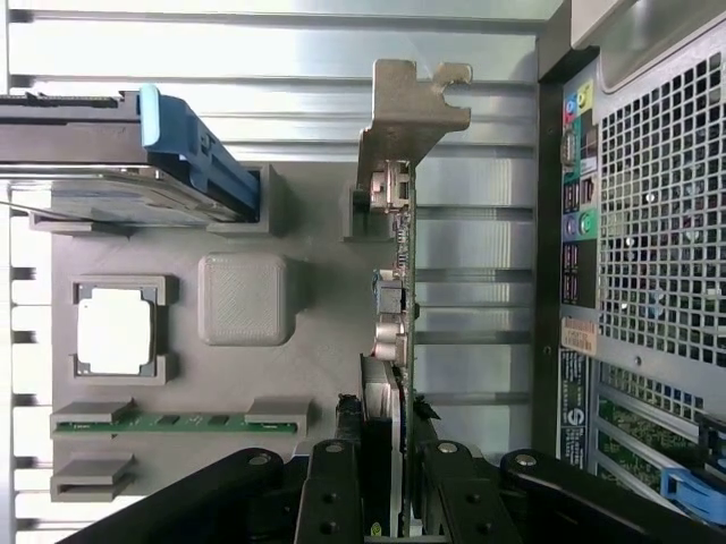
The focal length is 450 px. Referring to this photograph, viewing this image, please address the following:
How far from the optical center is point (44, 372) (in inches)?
11.00

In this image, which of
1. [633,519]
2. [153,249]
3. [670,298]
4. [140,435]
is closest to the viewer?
[633,519]

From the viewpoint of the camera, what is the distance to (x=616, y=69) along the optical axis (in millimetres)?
216

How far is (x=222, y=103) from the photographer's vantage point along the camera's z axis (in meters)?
0.280

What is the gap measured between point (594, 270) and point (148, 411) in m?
0.271

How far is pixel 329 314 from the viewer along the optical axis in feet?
0.912

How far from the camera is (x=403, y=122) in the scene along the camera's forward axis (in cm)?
10.5

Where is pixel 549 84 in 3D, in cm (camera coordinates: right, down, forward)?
(11.2, -11.6, 26.5)

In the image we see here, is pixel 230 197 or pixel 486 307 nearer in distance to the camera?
pixel 230 197

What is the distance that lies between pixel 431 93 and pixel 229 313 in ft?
0.276

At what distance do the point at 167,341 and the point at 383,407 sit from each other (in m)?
0.188

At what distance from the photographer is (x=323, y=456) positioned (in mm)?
101

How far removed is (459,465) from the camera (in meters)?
0.098

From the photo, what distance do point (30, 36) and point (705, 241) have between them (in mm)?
379

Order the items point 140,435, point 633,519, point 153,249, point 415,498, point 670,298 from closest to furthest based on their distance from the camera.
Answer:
point 633,519 → point 415,498 → point 670,298 → point 140,435 → point 153,249

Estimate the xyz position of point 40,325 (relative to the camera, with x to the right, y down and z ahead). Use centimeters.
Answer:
(-20.3, 3.1, 27.9)

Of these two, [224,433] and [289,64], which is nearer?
[224,433]

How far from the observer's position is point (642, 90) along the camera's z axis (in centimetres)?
19.5

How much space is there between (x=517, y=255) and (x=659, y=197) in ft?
0.344

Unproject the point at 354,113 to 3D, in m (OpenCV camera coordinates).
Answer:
(-0.005, -0.103, 0.282)

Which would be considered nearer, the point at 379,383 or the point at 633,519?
the point at 633,519

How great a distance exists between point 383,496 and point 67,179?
0.131 m

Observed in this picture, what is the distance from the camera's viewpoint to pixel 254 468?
3.78 inches
